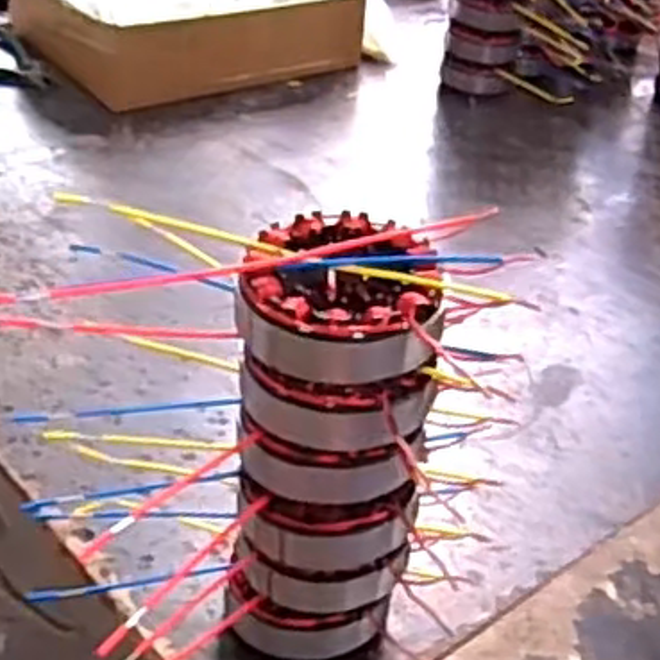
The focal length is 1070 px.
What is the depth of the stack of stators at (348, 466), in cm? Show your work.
Edges: (342, 212), (328, 659)
Actual size ≈ 21.3 cm
Size in pixels = sqrt((342 - 328)^2 + (659 - 212)^2) = 447 px
Distance from the camera = focal length * actual size / size in pixels = 1070 * 21.3 / 447 = 51.0 cm
